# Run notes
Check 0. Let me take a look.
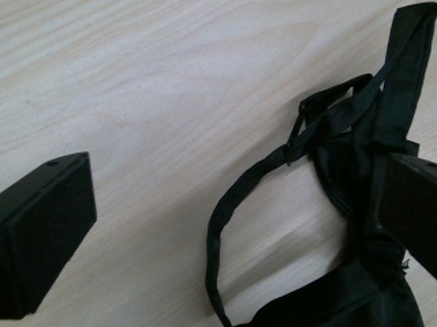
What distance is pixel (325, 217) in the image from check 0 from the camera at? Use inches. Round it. It's 6 inches away.
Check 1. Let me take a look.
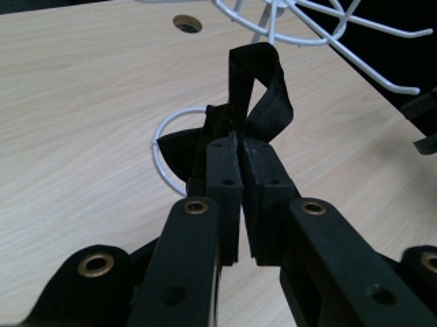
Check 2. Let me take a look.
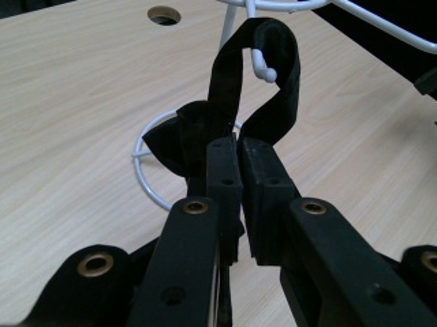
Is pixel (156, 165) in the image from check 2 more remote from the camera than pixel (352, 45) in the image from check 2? No
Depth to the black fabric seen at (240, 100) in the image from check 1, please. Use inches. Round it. Looks like 5 inches.
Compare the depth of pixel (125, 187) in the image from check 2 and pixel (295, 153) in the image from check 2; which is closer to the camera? Pixel (125, 187) in the image from check 2, it seems.
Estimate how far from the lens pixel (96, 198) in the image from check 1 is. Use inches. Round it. Approximately 12 inches.
